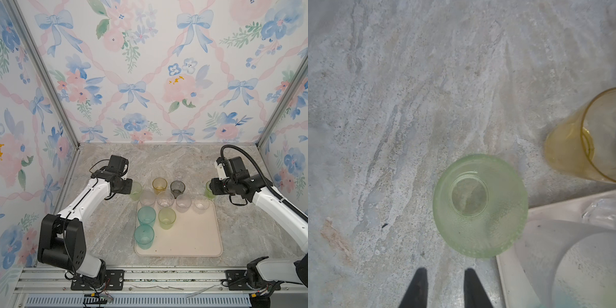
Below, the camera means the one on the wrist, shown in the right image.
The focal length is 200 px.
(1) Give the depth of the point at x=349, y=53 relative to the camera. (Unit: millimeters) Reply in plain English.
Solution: The estimated depth of the point at x=349, y=53 from the camera is 239 mm.
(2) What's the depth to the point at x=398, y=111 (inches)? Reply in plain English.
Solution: From the lens, the point at x=398, y=111 is about 9.3 in away.
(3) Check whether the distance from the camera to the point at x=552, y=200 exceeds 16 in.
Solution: No.
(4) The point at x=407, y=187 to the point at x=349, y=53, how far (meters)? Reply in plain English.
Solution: Measured in 3D, the distance from the point at x=407, y=187 to the point at x=349, y=53 is 0.169 m.
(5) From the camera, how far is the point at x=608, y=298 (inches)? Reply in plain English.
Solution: Looking through the camera, the point at x=608, y=298 is about 5.1 in away.
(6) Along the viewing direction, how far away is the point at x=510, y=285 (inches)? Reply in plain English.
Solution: The range from the camera to the point at x=510, y=285 is 8.7 in.
